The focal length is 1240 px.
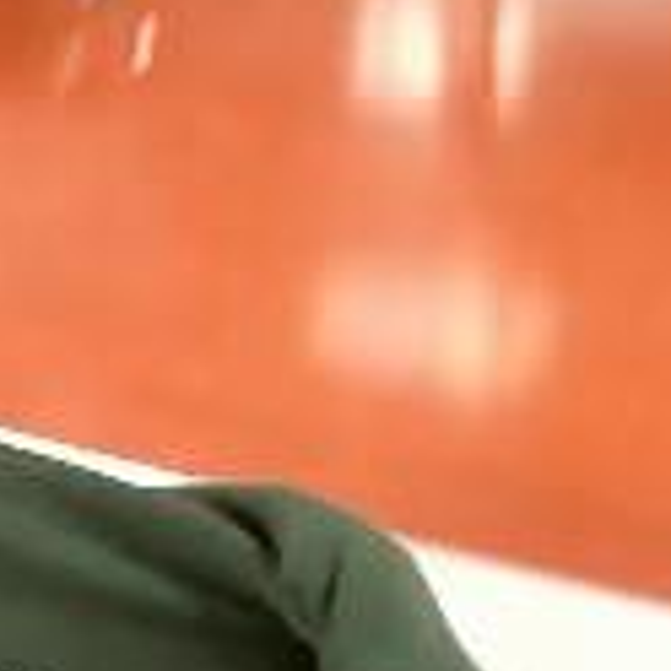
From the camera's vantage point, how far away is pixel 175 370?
3.388 ft

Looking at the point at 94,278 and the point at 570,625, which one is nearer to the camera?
the point at 570,625

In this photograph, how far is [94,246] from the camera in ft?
3.834

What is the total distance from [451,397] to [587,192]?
11.45 inches

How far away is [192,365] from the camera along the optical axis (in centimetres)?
103.6

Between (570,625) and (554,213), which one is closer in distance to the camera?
(570,625)

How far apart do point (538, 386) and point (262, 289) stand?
26.8 centimetres

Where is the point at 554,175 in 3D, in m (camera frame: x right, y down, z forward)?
(0.207, -0.150, 1.184)

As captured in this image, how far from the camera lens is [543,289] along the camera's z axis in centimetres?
106.5

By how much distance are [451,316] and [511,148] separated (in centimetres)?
24.9

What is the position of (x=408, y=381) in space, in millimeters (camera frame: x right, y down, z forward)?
(59, 37, 998)

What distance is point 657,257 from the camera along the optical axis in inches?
42.63

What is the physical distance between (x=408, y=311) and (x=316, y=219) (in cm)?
16.1

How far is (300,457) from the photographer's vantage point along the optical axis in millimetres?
946

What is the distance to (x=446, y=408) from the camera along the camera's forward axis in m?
0.971

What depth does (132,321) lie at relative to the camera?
3.556 feet

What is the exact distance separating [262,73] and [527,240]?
1.340ft

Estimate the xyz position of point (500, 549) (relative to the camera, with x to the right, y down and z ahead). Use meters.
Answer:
(0.116, 0.150, 0.862)

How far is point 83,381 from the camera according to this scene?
3.379 feet

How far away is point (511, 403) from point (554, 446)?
0.185 feet
